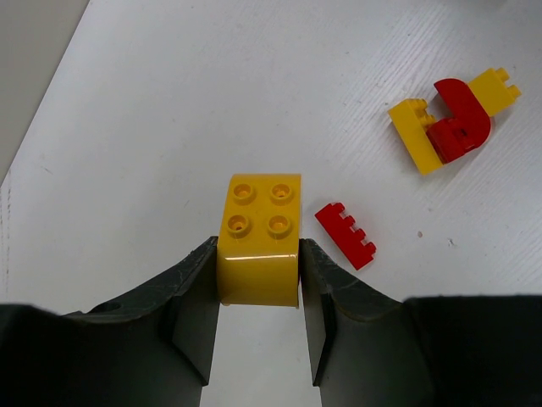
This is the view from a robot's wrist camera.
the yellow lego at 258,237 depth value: 13cm
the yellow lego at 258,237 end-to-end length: 5cm
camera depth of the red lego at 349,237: 30cm
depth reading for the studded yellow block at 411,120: 27cm
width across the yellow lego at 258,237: 3cm
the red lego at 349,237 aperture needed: 2cm
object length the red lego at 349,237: 6cm
